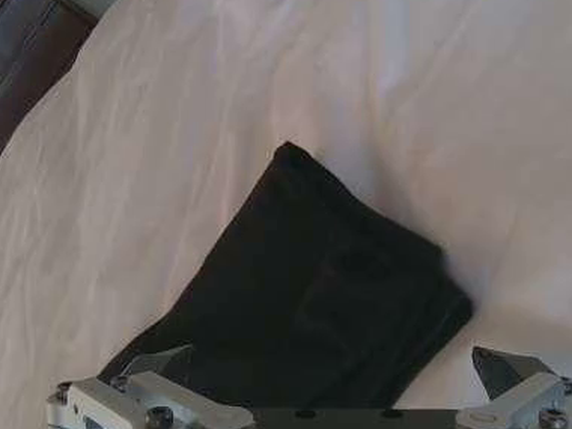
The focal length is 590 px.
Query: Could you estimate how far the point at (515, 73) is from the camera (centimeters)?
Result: 28.3 cm
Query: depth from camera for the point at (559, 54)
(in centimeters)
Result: 26.6 cm
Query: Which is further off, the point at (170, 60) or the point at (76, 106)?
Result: The point at (76, 106)
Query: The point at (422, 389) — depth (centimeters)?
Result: 24.1 cm
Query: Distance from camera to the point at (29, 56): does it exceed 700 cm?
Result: No
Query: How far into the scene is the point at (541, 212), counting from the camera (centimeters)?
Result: 23.5 cm
